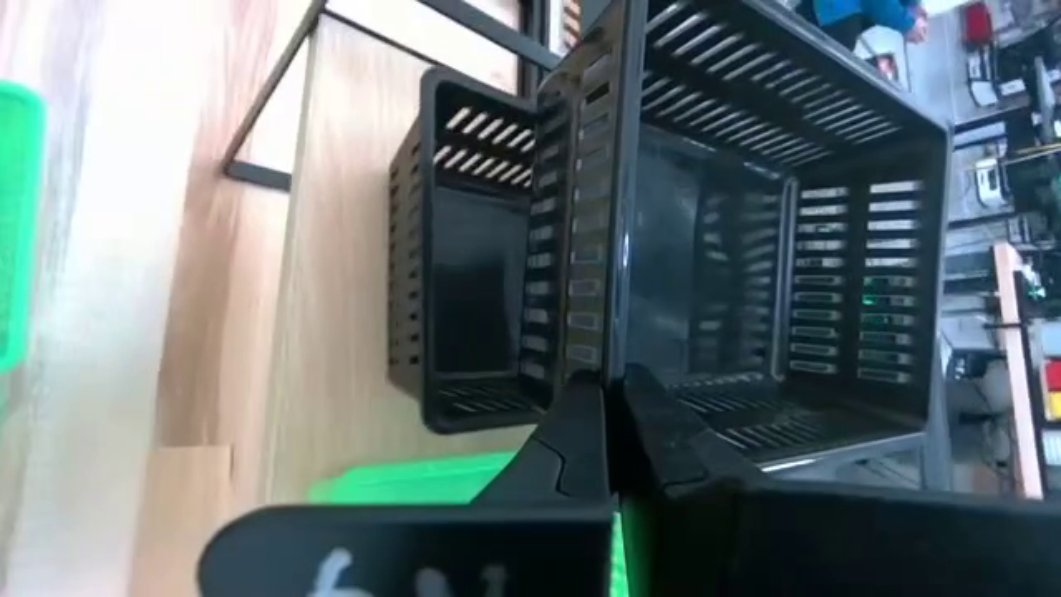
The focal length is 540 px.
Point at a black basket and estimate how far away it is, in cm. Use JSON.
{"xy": [461, 163], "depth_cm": 20.9}
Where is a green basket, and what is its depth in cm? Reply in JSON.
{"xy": [20, 101], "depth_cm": 21.3}
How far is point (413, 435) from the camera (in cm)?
20.9
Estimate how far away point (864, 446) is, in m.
0.159
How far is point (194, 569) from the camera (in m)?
0.036
